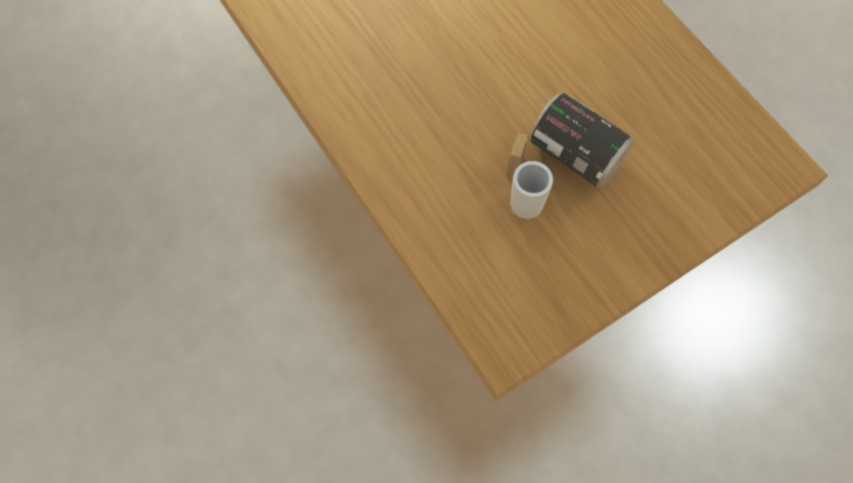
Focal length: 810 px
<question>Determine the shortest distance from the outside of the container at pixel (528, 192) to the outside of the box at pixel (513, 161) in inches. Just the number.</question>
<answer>0.5</answer>
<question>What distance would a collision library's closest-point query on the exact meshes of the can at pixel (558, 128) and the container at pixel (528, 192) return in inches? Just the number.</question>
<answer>1.5</answer>
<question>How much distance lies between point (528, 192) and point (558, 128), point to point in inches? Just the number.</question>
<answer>3.8</answer>
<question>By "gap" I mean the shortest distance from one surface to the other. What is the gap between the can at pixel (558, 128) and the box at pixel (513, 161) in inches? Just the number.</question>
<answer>0.4</answer>
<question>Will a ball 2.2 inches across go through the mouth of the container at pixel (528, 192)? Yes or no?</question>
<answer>No</answer>
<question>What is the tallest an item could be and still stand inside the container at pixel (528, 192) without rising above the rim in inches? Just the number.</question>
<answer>2.6</answer>
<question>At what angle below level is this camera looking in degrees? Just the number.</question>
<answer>68</answer>
